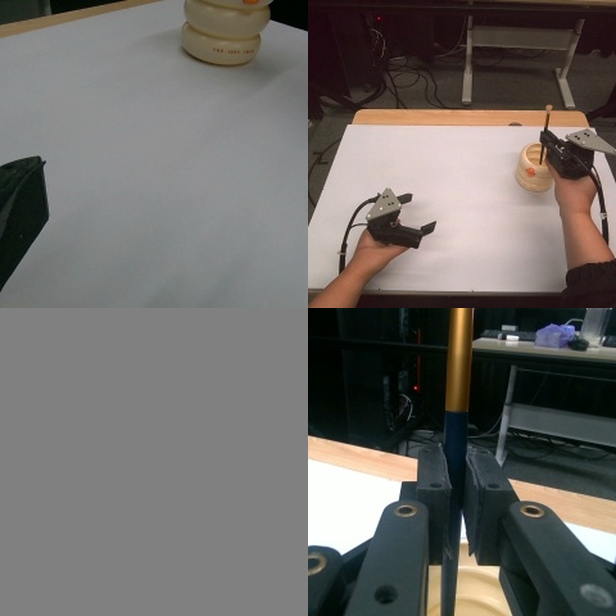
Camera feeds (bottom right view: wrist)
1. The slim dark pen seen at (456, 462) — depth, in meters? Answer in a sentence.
The distance between the lens and the slim dark pen seen at (456, 462) is 0.098 meters.
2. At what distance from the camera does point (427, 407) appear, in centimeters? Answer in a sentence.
Looking through the camera, point (427, 407) is about 198.7 centimeters away.
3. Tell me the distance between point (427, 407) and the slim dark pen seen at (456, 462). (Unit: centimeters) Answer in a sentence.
The Euclidean distance from point (427, 407) to the slim dark pen seen at (456, 462) measures 194.4 centimeters.
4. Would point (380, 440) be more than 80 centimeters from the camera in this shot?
Yes
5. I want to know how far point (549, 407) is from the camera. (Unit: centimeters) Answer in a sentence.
Point (549, 407) has a depth from the camera of 163.3 centimeters.
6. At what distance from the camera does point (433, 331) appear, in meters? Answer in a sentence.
Point (433, 331) is at a depth of 1.744 meters.
